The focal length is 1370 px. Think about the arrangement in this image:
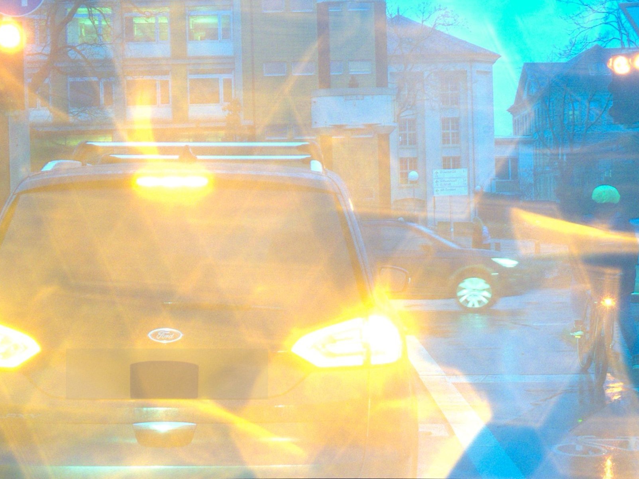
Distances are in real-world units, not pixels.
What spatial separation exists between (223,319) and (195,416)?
345 mm

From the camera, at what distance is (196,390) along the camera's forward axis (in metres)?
4.72

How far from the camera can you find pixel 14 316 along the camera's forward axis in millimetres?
4703

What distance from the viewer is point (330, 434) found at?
4.72 m

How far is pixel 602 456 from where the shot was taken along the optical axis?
1239cm

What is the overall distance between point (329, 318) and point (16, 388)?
1.09 metres

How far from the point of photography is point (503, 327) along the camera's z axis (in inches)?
495

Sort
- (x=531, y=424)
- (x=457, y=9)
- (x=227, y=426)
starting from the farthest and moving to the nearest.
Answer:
1. (x=457, y=9)
2. (x=531, y=424)
3. (x=227, y=426)

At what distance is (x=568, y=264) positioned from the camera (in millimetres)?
12555

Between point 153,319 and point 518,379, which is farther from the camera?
point 518,379

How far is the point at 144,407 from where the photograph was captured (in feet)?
15.4

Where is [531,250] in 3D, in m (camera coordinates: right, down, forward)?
(1.95, 0.10, 12.56)

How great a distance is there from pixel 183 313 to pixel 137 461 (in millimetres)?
527

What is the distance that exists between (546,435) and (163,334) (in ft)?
27.3

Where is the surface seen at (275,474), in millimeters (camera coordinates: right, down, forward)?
(-153, 809, 4758)

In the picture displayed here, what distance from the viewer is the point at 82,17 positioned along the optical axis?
12708 mm

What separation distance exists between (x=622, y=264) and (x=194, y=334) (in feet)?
27.4

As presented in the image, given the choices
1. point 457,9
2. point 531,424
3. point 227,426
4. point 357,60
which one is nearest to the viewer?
point 227,426

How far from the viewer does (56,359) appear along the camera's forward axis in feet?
15.5

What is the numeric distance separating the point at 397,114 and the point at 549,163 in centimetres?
4430

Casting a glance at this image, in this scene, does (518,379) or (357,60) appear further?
(357,60)

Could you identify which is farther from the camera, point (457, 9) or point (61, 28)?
point (457, 9)

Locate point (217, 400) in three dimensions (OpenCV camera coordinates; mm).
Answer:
(-350, 547, 4690)
